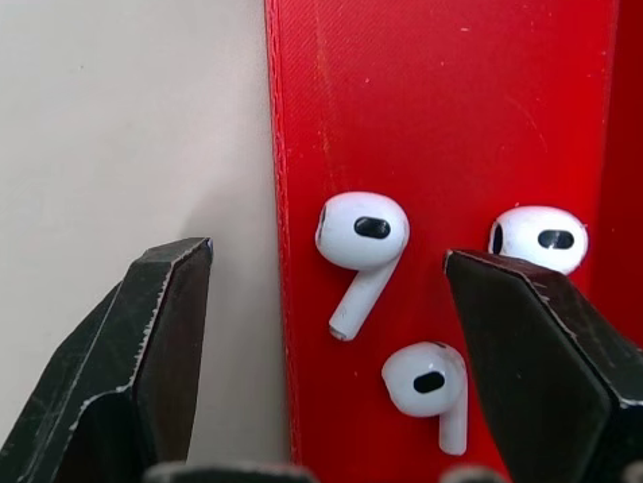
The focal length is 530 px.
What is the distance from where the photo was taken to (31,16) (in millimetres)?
98

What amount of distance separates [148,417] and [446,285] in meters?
0.07

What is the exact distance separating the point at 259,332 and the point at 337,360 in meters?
0.02

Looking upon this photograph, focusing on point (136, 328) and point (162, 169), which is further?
point (162, 169)

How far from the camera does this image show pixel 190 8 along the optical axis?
101 millimetres

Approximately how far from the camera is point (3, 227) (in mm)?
102

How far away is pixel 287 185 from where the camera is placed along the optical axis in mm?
108

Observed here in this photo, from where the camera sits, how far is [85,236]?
0.10 metres

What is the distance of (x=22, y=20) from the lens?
0.321 ft

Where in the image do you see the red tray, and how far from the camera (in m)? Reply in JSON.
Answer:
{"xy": [448, 81], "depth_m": 0.110}

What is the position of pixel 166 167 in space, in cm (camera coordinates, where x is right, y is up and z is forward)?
(-3.1, 1.5, 10.4)

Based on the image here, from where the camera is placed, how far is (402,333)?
0.377 feet

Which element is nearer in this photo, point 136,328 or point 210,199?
point 136,328

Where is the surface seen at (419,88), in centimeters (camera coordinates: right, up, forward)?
(2.0, 3.1, 10.9)

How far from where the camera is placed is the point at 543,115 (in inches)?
4.52

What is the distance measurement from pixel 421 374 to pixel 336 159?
47 millimetres

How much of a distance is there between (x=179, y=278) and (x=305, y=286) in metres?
0.03
